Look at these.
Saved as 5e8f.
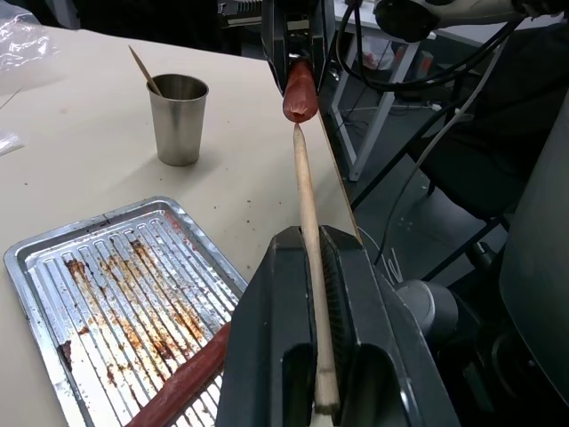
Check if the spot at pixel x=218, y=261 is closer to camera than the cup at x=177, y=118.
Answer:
yes
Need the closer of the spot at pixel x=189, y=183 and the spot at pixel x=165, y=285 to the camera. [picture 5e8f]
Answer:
the spot at pixel x=165, y=285
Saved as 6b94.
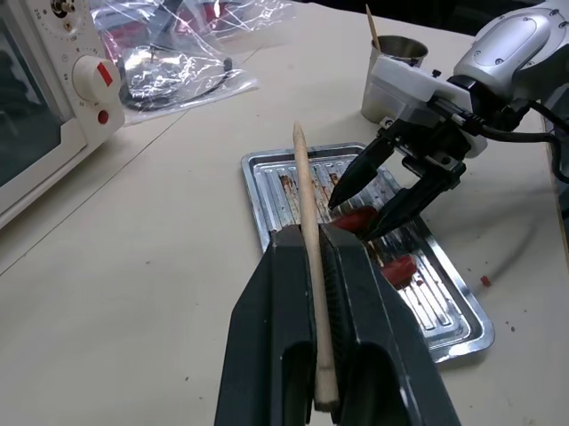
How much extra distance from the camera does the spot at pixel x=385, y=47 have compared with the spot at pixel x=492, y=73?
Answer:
17.6 centimeters
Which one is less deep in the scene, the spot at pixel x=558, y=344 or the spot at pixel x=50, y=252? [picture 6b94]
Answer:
the spot at pixel x=558, y=344
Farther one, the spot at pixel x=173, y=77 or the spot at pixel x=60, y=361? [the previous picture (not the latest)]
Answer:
the spot at pixel x=173, y=77
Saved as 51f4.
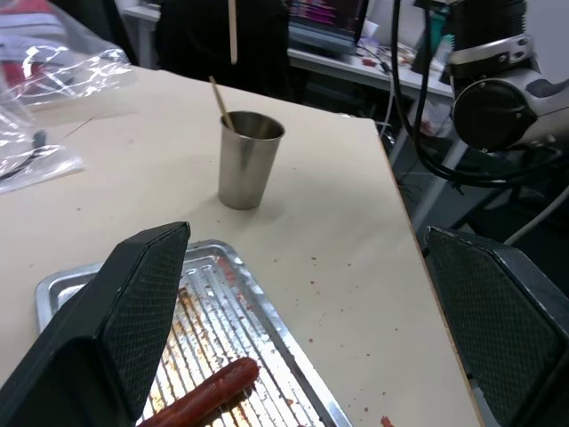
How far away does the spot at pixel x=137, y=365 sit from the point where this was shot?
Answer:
6.8 centimeters
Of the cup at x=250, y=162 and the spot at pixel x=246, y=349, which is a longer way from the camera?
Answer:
the cup at x=250, y=162
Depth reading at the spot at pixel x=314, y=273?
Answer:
30.7 centimeters
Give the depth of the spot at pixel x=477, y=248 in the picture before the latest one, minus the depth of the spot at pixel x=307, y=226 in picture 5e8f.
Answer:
19.4 centimeters
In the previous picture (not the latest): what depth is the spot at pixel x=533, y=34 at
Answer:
24.0 centimeters
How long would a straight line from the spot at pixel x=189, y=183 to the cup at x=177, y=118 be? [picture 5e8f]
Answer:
6.8 centimeters
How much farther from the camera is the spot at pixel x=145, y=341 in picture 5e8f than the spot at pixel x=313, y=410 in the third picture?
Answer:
3.4 centimeters
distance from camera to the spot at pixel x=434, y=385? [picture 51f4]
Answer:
24.2 centimeters
